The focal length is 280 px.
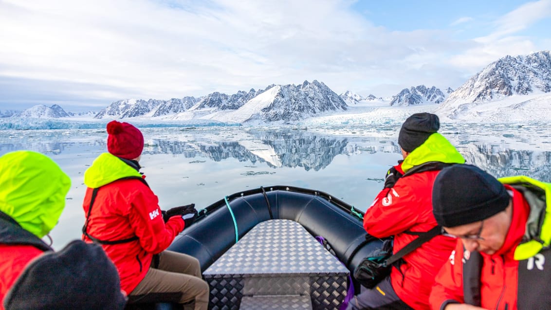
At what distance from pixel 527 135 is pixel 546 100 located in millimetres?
34982

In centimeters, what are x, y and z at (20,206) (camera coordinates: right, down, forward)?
(-83, 17, 91)

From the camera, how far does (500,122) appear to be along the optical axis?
36.9 m

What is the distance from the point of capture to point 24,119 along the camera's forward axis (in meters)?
51.9

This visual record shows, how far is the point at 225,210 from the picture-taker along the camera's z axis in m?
3.16

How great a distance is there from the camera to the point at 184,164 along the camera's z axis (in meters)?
9.40

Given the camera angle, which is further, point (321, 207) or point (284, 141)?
point (284, 141)

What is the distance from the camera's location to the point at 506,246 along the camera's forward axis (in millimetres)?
869

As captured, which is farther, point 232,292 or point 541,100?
point 541,100

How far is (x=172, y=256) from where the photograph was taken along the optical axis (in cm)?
214

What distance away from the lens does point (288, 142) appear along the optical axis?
17359 mm

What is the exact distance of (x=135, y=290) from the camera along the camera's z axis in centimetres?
172

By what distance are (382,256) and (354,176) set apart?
217 inches

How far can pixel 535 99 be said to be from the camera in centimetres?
4328

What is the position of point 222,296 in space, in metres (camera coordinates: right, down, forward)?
(-0.43, 1.14, 2.23)

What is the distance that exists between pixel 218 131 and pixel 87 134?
14675 millimetres

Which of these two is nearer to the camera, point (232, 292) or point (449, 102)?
point (232, 292)

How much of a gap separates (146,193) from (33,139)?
27561mm

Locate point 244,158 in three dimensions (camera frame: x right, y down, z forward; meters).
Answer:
(-1.21, 0.13, 10.77)

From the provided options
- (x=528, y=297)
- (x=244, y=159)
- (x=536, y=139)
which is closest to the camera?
(x=528, y=297)

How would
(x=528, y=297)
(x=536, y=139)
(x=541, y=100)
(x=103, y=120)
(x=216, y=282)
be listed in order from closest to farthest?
(x=528, y=297), (x=216, y=282), (x=536, y=139), (x=541, y=100), (x=103, y=120)

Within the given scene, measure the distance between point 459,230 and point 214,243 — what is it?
227 cm

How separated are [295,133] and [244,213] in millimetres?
24451
